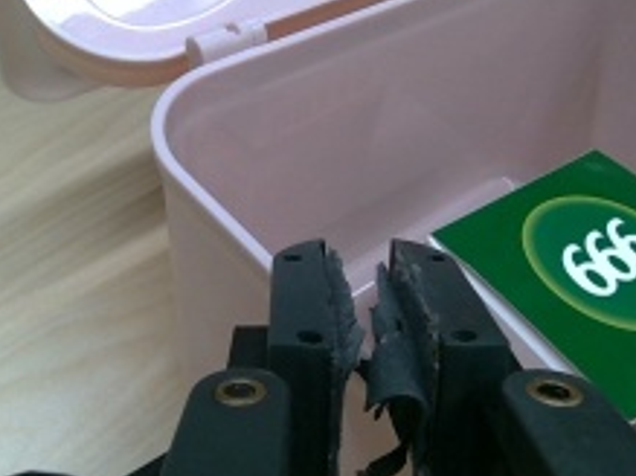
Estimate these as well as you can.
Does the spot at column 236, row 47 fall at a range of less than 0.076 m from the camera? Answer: No.
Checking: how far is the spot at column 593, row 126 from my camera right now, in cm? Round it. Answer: 28 cm.
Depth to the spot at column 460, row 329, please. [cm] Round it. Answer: 8 cm.
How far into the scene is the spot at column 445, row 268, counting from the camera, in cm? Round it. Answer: 10 cm.
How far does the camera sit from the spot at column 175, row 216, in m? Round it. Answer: 0.13 m.
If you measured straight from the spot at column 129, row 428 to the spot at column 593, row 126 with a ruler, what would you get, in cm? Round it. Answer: 23 cm.
